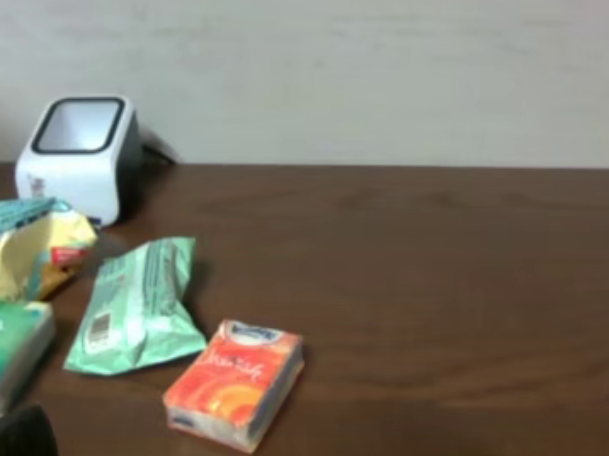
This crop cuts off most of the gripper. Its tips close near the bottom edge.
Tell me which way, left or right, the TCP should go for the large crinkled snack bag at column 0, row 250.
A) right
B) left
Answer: B
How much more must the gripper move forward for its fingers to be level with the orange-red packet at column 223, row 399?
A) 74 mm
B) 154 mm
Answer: B
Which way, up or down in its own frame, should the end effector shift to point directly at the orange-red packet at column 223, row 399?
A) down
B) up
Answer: A
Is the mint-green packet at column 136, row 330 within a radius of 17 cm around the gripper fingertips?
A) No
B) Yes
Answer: A
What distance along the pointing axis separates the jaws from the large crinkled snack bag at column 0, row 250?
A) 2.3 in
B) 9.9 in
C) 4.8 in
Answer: B
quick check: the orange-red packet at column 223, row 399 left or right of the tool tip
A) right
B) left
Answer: B
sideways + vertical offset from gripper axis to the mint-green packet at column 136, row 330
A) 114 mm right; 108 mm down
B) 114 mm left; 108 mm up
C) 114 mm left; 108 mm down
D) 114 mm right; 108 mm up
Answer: C
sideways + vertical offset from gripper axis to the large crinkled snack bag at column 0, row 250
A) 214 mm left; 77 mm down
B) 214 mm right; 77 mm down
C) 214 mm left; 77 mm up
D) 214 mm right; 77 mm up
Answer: A
